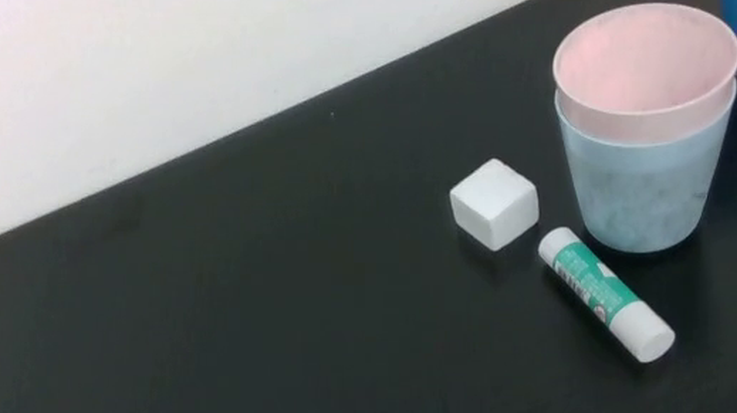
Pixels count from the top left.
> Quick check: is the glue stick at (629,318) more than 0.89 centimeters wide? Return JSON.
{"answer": true}
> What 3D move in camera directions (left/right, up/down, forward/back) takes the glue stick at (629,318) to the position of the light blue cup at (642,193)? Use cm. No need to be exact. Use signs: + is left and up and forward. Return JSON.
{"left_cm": -1, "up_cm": 6, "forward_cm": 0}
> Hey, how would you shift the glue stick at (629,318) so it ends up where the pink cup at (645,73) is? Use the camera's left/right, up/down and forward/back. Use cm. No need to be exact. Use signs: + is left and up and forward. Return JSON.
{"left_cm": -1, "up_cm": 12, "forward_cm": 2}
